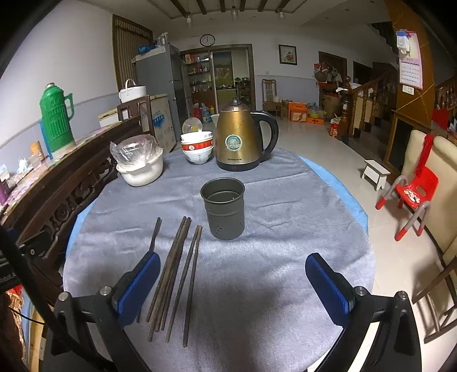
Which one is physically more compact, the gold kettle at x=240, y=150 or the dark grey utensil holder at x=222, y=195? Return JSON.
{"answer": "dark grey utensil holder"}
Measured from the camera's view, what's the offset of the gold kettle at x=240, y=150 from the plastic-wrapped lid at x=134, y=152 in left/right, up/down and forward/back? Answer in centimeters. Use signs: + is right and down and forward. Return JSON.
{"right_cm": 34.2, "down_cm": -0.5, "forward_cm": 5.1}
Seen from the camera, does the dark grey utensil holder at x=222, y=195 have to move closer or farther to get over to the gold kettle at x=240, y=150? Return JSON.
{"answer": "farther"}
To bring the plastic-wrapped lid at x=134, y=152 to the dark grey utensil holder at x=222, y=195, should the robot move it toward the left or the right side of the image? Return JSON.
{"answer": "right"}
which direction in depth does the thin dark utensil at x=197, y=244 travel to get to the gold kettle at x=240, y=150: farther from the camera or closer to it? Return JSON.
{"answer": "farther"}
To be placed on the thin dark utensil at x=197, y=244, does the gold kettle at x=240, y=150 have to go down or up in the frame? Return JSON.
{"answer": "down"}
